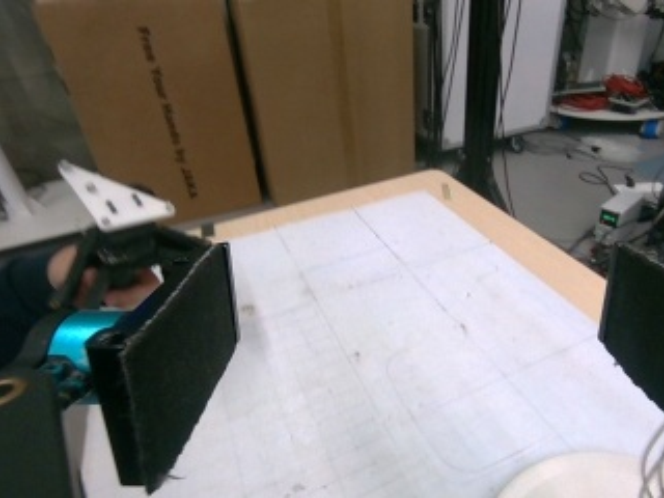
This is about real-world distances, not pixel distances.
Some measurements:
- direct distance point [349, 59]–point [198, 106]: 69 cm
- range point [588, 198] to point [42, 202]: 263 cm
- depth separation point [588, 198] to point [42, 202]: 39 cm
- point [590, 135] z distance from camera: 256 cm
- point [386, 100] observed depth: 214 cm
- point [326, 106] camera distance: 208 cm
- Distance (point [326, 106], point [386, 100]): 30 cm
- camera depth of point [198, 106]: 200 cm
